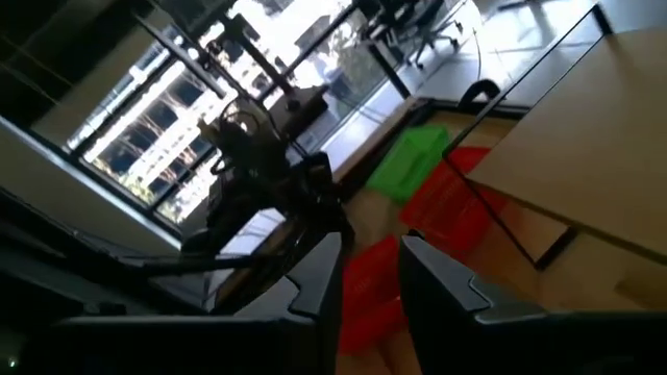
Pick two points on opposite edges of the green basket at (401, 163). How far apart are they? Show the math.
True span ~ 16.2 cm
Edges: (385, 194), (437, 125)
Apparent span = sqrt((437 - 385)**2 + (194 - 125)**2) = 86 px
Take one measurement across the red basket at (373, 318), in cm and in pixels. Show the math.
True span ~ 13.2 cm
Edges: (372, 246), (372, 343)
Apparent span = 343 - 246 = 97 px
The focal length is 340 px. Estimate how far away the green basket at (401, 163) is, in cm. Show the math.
Depth = focal length * true span / apparent span = 340 * 16.2 / 86 = 64.0 cm
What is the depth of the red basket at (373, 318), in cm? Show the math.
Depth = focal length * true span / apparent span = 340 * 13.2 / 97 = 46.3 cm
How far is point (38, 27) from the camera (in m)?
2.850
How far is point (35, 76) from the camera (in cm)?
294.3
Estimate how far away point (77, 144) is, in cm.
319.9
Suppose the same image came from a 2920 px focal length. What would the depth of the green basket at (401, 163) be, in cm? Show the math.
Depth = focal length * true span / apparent span = 2920 * 16.2 / 86 = 550.0 cm
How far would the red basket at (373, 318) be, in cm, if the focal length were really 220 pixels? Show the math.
Depth = focal length * true span / apparent span = 220 * 13.2 / 97 = 29.9 cm
